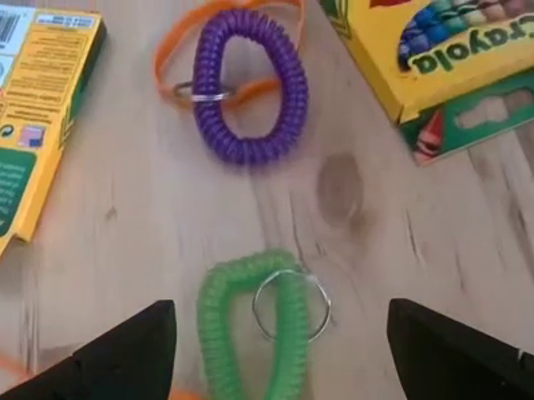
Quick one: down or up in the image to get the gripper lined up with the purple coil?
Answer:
up
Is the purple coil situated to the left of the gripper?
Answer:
Yes
